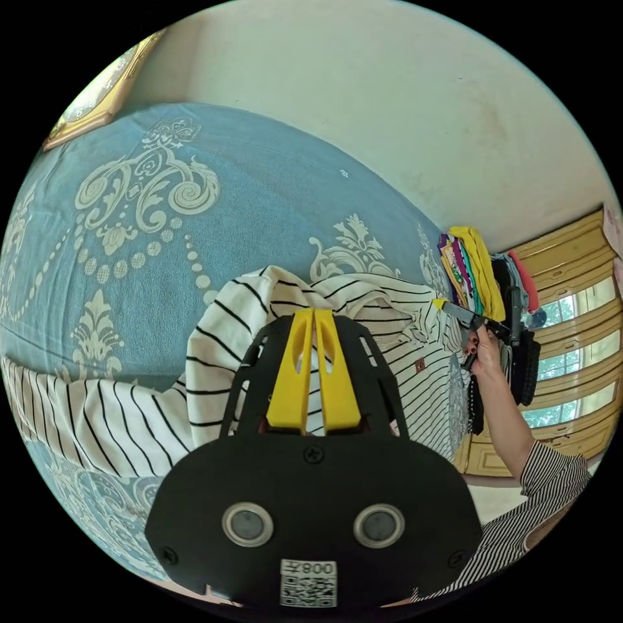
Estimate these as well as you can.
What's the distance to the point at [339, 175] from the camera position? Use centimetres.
I'd say 52.8 centimetres.
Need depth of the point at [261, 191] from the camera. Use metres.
Looks like 0.352 metres.
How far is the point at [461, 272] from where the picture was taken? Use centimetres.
The point at [461, 272] sits about 85.8 centimetres away.
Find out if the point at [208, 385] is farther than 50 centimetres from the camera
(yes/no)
No
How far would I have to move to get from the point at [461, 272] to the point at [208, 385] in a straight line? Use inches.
I get 49.5 inches.
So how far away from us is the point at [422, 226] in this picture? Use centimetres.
Maybe 90.6 centimetres.
